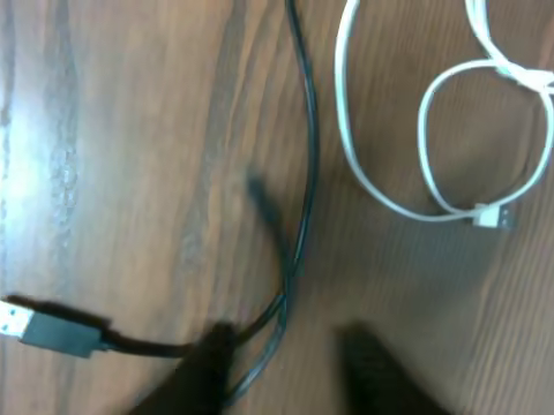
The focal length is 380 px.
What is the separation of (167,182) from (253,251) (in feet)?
0.170

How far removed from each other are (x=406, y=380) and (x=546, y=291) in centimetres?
26.8

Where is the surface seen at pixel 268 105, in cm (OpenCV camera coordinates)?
(-0.4, -4.7, 17.3)

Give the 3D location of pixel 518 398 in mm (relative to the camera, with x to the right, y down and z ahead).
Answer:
(183, 145, 275)

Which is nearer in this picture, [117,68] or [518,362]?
[117,68]

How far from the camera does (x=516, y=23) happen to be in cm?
21.4

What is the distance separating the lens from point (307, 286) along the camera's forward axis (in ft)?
0.644

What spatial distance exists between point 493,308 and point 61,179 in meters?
0.265

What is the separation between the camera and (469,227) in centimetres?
22.8

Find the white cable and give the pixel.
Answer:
(526, 78)

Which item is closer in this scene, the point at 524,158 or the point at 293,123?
the point at 293,123

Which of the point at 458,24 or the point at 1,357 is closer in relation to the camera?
the point at 1,357

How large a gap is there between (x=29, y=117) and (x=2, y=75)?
0.016m

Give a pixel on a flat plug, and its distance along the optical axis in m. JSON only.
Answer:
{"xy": [32, 326], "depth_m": 0.154}

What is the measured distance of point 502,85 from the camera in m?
0.218

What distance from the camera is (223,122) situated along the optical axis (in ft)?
0.551

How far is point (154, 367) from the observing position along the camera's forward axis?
176mm

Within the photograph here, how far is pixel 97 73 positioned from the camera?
148mm

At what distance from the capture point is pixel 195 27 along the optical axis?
15.7cm
